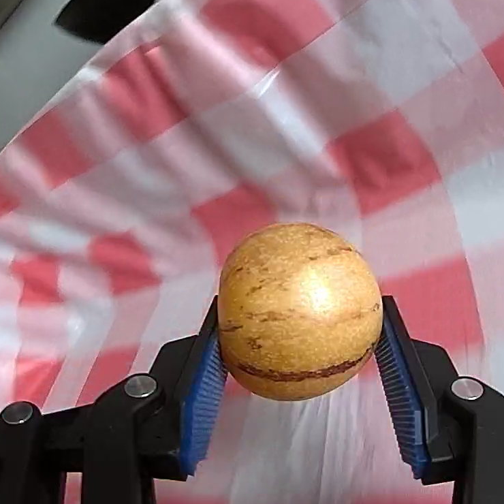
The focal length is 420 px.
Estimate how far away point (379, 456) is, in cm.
13.4
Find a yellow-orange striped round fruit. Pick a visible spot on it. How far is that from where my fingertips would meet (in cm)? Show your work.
Where the fingertips would meet: at (306, 320), depth ≈ 12.9 cm
Yellow-orange striped round fruit: at (298, 298), depth ≈ 9.5 cm
Forward = object depth - fingertip depth = 9.5 - 12.9 = -3.4 cm
Right of the fingertips ≈ -0.2 cm
Down from the fingertips ≈ -1.5 cm
Total distance = sqrt(forward^2 + right^2 + down^2) = sqrt((-3.4)^2 + (-0.2)^2 + (-1.5)^2) = 3.7 cm
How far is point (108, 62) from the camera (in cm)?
23.3
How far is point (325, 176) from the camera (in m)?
0.261
